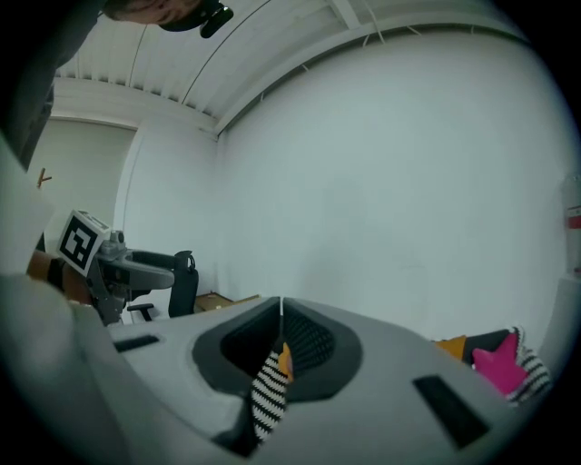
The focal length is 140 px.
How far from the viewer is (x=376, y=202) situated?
57.3 centimetres

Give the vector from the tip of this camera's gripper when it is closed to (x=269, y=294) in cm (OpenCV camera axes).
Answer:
(-11.7, 41.3, 86.9)

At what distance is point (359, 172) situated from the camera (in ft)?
2.05

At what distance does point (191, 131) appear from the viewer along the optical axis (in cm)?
138.0

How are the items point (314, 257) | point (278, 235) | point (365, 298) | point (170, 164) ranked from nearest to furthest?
point (365, 298), point (314, 257), point (278, 235), point (170, 164)

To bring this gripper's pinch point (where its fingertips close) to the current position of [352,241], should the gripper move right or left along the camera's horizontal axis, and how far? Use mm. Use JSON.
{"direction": "right", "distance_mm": 339}

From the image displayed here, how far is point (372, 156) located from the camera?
1.896ft

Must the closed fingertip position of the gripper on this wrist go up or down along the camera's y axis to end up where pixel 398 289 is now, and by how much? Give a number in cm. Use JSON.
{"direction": "down", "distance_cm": 20.0}

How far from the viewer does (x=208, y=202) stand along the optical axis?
1.57 meters

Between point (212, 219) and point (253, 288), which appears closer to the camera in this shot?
point (253, 288)

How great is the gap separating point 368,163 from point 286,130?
71.4 centimetres

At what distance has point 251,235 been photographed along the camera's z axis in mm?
1128

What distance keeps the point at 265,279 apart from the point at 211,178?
1472 millimetres

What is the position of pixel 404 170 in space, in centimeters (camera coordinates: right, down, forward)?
(55.0, -28.9, 48.7)

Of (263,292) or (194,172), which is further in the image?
(194,172)

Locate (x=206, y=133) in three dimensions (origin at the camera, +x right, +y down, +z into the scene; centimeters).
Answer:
(-112.2, -140.2, 154.3)

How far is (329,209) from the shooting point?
2.380 feet

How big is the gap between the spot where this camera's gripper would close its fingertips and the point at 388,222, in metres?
0.65

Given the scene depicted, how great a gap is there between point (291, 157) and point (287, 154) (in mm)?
56

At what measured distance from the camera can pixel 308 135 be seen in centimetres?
81.9

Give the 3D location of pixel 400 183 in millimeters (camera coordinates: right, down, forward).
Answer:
(527, -223, 501)

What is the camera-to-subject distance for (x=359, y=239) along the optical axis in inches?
24.32

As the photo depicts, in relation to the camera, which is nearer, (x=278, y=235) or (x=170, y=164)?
(x=278, y=235)

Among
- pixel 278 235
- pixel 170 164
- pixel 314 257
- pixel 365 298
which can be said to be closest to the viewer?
pixel 365 298

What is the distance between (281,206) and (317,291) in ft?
1.95

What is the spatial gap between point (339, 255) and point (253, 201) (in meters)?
0.82

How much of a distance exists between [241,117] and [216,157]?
2.093 feet
